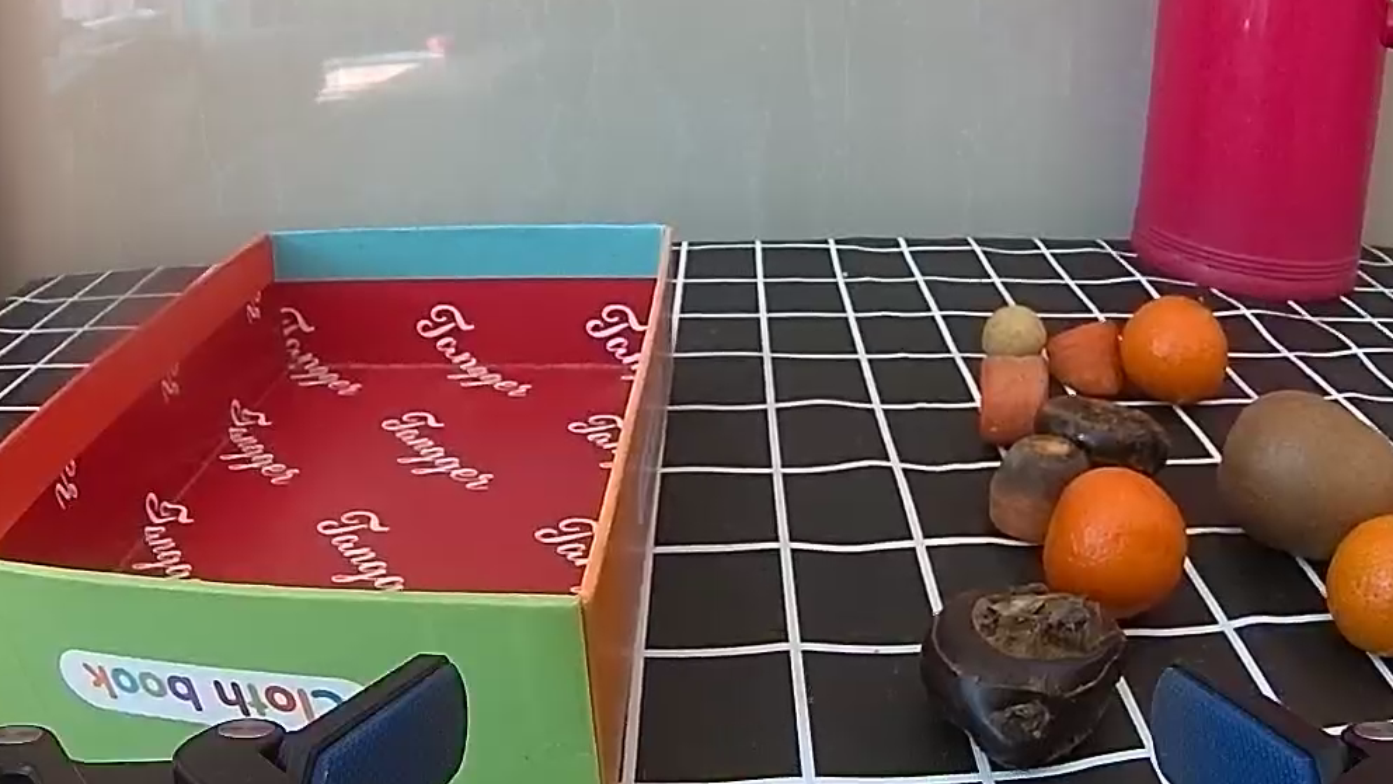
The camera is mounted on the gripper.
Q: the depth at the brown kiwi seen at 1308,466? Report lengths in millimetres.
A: 280 mm
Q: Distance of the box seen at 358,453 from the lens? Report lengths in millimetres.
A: 340 mm
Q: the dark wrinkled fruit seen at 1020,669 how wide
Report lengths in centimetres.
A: 4.3 cm
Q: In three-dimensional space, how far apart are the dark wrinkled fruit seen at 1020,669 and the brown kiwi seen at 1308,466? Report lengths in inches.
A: 4.8 in
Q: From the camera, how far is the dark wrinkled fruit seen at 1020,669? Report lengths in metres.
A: 0.219 m
